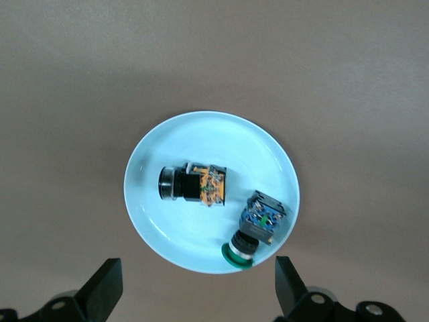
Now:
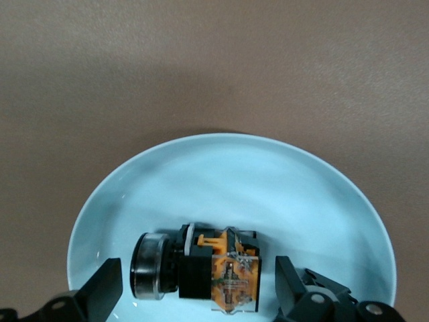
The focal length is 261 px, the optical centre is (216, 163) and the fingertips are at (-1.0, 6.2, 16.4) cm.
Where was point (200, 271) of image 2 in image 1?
[193, 182]
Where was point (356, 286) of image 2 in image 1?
[282, 199]
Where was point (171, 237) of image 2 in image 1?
[179, 169]
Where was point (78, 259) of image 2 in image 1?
[129, 181]
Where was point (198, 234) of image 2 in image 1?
[193, 167]
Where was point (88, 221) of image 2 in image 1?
[135, 161]
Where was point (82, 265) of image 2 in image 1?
[132, 184]
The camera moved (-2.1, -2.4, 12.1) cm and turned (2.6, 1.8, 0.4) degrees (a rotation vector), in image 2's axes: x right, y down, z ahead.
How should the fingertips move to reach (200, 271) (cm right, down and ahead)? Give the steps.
Match in image 1: (193, 182)
Lens distortion: small
With the camera's turn undone = (193, 182) rotated by (-2.6, -1.8, -0.4) degrees = (185, 194)
Parallax in y = 194 - 271 = -77 px
Pixels from centre = 194 - 163 = 31 px
Depth = (focal length * move down - pixels from centre * move ahead) / parallax = (261 * (-2.4) - 31 * 12.1) / (-77) = (-626.4 - 375.1) / (-77) = -1001.5 / (-77) = 13.0 cm
Right of the camera = (x - centre x) * depth / focal length = (200 - 216) * 13.0 / 261 = -0.8 cm
Down from the camera = (y - centre y) * depth / focal length = (271 - 163) * 13.0 / 261 = 5.4 cm
From the fingertips = (right, down, depth) - fingertips = (-0.8, 5.4, 13.0) - (-1.0, 6.2, 16.4) = (0.2, -0.8, -3.4) cm
Between the fingers? maybe
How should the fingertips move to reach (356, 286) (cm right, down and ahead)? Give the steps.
Match in image 1: (282, 199)
Lens distortion: small
With the camera's turn undone = (282, 199) rotated by (-2.6, -1.8, -0.4) degrees = (274, 210)
Parallax in x = 274 - 356 = -82 px
Pixels from centre = 274 - 216 = 58 px
Depth = (focal length * move right - pixels from centre * move ahead) / parallax = (261 * (-2.1) - 58 * 12.1) / (-82) = (-548.1 - 701.8) / (-82) = -1249.9 / (-82) = 15.2 cm
Right of the camera = (x - centre x) * depth / focal length = (356 - 216) * 15.2 / 261 = 8.2 cm
Down from the camera = (y - centre y) * depth / focal length = (286 - 163) * 15.2 / 261 = 7.2 cm
From the fingertips = (right, down, depth) - fingertips = (8.2, 7.2, 15.2) - (-1.0, 6.2, 16.4) = (9.2, 1.0, -1.2) cm
Between the fingers? no
